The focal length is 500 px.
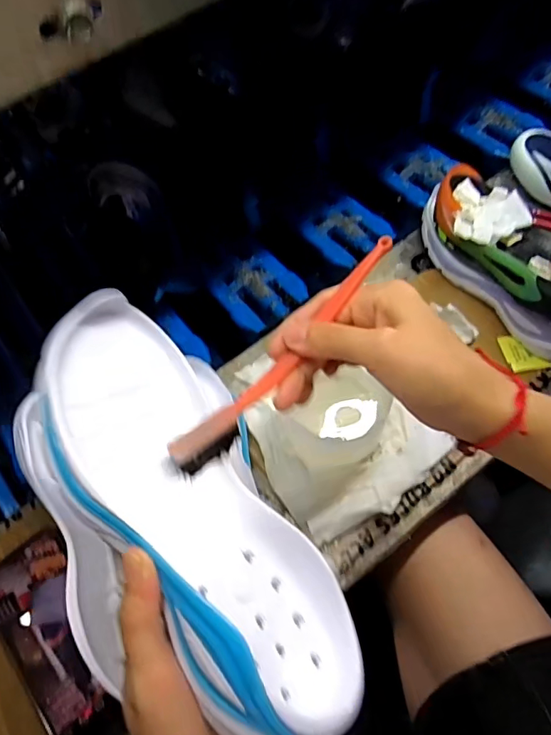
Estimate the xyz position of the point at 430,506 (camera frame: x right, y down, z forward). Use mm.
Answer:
(137, 123, 447)

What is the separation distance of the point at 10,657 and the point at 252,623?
0.925 feet

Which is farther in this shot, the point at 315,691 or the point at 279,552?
the point at 279,552

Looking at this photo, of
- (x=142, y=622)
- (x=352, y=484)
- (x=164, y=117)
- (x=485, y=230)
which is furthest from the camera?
(x=164, y=117)

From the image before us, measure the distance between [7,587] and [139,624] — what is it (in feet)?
0.911

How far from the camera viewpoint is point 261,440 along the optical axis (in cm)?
47.5

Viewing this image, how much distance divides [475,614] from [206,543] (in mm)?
314

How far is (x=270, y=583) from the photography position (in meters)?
0.257

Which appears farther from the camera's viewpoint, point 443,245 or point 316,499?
point 443,245

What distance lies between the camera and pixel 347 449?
45.6 centimetres

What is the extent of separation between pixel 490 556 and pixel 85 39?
1.646ft

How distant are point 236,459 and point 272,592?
19.8 centimetres

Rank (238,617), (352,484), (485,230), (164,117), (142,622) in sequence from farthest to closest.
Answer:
(164,117), (485,230), (352,484), (238,617), (142,622)

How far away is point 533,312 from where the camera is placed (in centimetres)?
46.2

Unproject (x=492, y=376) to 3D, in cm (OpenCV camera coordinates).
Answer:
(11.0, 0.5, 25.5)

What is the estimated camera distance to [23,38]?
0.241 m

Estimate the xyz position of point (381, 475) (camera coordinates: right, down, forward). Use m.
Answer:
(0.091, 0.093, 0.436)

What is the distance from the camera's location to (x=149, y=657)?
0.211 meters

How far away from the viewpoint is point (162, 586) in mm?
217

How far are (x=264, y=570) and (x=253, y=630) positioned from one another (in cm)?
2.9

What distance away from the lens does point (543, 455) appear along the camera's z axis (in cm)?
27.0

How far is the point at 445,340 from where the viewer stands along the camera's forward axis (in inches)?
10.07

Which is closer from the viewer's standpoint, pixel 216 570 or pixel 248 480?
pixel 216 570
